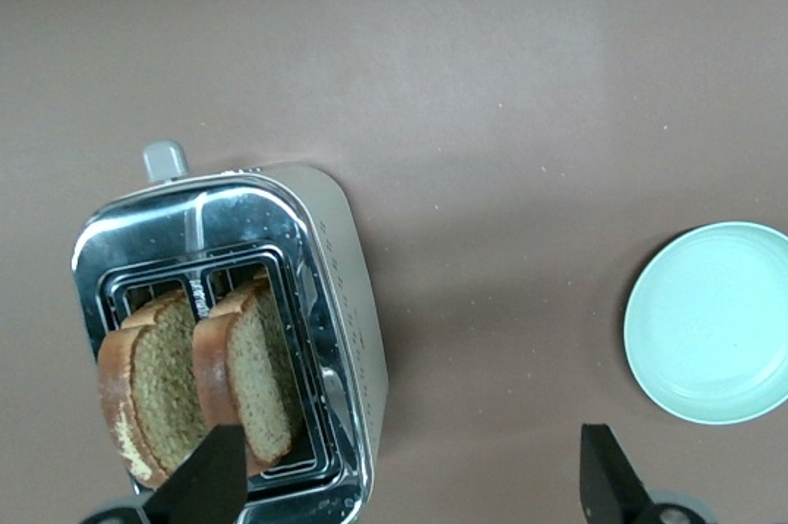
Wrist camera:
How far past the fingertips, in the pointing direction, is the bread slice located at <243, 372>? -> 6.3 in.
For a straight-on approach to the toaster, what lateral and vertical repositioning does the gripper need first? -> 5.5 in to the left, 1.5 in up.
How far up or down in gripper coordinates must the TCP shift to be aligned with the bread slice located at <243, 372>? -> 1.5 in down.
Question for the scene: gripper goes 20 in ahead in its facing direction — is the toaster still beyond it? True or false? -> False.
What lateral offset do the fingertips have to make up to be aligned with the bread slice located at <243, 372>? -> 4.3 in to the left.
